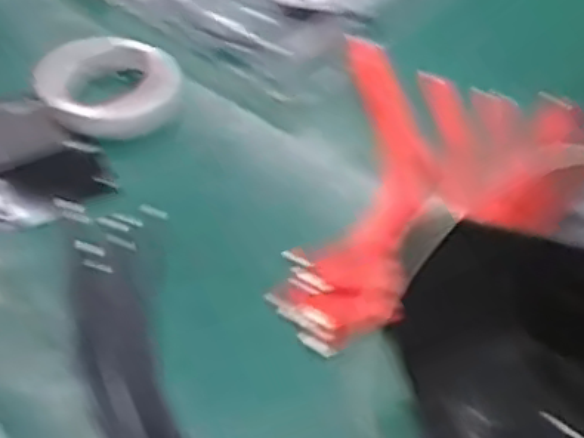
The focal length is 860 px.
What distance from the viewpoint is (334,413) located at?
46.9 centimetres

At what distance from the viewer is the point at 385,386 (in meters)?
0.476

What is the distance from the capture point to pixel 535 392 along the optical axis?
0.450 m

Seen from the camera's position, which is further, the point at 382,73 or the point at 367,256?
the point at 382,73

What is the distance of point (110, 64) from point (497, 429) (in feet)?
1.319

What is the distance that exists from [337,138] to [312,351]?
0.663 feet

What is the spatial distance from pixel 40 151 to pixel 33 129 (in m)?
0.018

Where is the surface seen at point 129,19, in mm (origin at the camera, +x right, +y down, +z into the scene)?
(-139, -170, 752)

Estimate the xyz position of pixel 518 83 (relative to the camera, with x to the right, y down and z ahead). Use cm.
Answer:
(21.1, -12.6, 80.3)

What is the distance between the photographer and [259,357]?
50.8 cm

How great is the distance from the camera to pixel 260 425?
0.473 m

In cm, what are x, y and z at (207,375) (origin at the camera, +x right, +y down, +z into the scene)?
(-5.0, 9.2, 50.7)

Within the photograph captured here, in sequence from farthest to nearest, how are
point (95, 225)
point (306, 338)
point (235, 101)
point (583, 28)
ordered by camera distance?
point (583, 28) → point (235, 101) → point (95, 225) → point (306, 338)

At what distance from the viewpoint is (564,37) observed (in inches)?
29.87

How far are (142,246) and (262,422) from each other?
15.6 cm

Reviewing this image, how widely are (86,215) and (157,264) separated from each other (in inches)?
2.52

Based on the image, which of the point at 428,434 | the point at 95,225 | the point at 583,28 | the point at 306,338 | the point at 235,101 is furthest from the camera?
the point at 583,28

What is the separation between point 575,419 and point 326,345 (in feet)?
0.477

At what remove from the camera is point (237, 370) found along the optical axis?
50.6 cm

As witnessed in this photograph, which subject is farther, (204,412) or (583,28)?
(583,28)

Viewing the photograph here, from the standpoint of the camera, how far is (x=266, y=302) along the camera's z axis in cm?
52.6

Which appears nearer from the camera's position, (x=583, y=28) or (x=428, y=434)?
(x=428, y=434)

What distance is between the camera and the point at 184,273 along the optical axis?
561mm
